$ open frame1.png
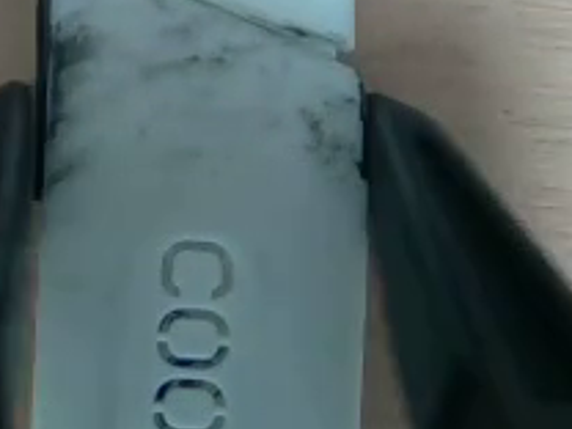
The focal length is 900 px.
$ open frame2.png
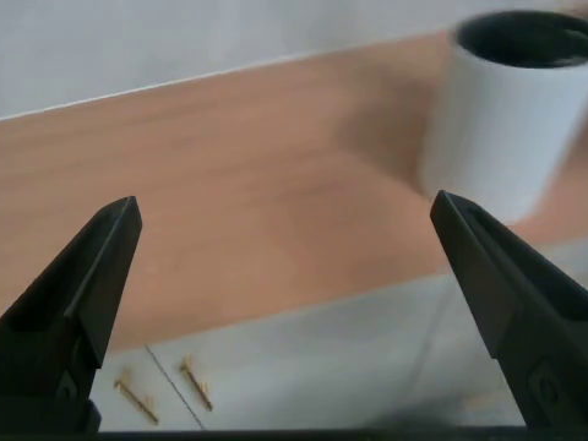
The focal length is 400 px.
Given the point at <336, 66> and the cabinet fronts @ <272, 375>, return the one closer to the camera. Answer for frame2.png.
the cabinet fronts @ <272, 375>

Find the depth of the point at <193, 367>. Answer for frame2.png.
roughly 49.3 cm

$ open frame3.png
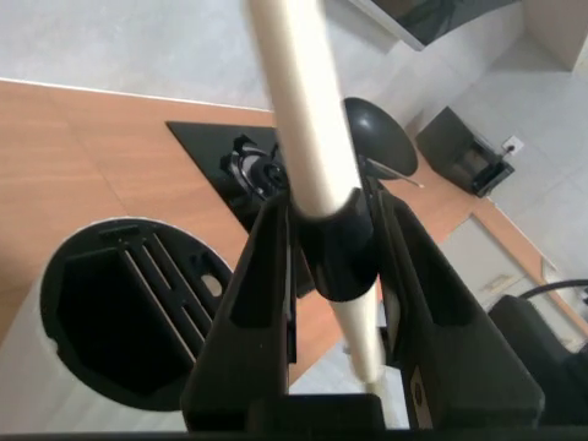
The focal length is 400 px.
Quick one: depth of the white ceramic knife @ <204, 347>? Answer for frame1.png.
roughly 11.3 cm

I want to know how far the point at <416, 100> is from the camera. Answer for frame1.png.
roughly 14.2 cm

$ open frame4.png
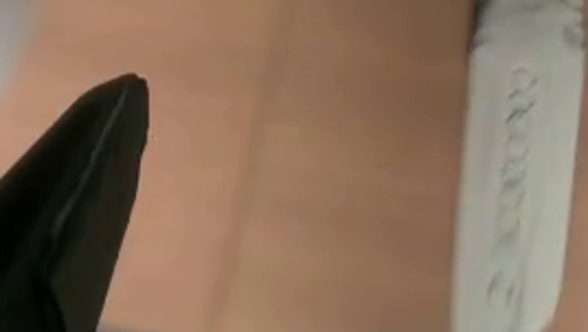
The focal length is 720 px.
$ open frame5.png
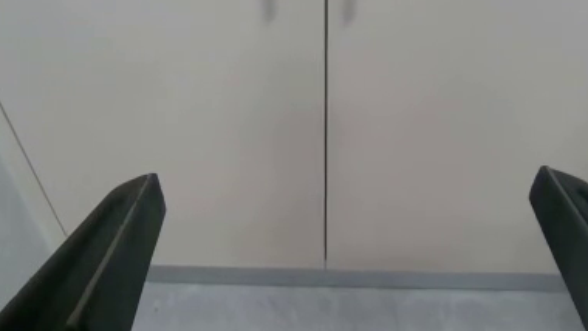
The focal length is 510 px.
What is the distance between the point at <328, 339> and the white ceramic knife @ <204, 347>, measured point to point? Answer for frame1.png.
roughly 1.6 cm

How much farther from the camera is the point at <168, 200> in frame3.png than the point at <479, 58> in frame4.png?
35.0 cm

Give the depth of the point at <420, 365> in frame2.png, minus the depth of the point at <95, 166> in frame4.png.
65.2 cm

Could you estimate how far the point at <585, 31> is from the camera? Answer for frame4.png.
roughly 28.1 cm

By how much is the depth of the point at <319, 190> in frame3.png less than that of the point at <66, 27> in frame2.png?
62.9 cm

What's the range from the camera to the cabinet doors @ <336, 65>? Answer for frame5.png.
roughly 60.2 cm

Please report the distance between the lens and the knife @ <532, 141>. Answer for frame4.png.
roughly 27.0 cm

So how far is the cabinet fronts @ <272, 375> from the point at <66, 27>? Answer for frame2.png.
roughly 72.9 cm

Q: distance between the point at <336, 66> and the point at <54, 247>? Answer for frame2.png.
roughly 63.6 cm

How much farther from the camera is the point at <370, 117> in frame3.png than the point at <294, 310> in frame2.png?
66.8 cm

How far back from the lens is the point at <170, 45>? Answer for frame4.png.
roughly 31.3 cm

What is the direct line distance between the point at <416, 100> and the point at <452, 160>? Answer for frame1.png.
roughly 3.3 cm

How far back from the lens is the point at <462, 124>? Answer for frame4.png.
roughly 28.7 cm

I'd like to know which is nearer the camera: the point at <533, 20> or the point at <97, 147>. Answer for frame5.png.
the point at <533, 20>

